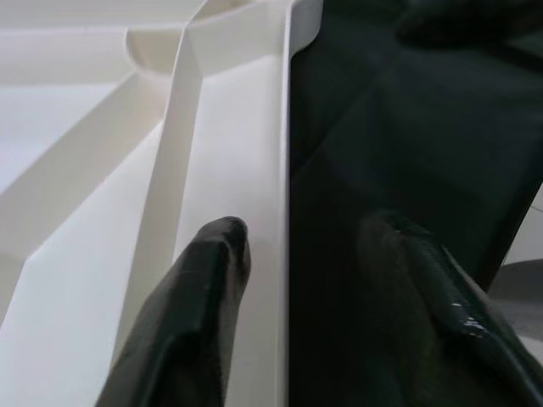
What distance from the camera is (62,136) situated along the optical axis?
159mm

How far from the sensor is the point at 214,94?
0.19 m

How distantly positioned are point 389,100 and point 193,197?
0.11 m

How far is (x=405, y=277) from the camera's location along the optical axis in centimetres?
6.9

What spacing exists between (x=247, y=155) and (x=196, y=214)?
39 millimetres

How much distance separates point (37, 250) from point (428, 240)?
15.8 centimetres

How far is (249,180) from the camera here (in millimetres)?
153

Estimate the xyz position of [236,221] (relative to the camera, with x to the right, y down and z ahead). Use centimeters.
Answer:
(-1.0, 0.5, 9.4)

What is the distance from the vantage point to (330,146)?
0.16 meters

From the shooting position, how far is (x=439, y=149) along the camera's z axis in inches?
6.29

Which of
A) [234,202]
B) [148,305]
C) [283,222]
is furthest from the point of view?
[234,202]

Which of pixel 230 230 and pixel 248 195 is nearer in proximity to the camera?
pixel 230 230

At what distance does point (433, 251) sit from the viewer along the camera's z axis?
0.228ft

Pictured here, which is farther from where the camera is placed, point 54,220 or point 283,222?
point 54,220

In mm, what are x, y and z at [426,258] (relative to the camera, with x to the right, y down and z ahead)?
(30, 11, 68)

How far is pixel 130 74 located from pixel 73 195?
0.224 ft

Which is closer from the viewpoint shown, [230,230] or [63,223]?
[230,230]

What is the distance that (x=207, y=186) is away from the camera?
156 mm

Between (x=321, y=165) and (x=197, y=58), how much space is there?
0.308ft

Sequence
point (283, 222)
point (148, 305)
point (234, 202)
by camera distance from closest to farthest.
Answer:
1. point (148, 305)
2. point (283, 222)
3. point (234, 202)

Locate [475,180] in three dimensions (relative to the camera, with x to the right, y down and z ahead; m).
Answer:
(0.088, -0.010, 0.151)

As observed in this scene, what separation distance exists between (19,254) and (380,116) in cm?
17.5

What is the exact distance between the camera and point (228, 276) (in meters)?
0.07
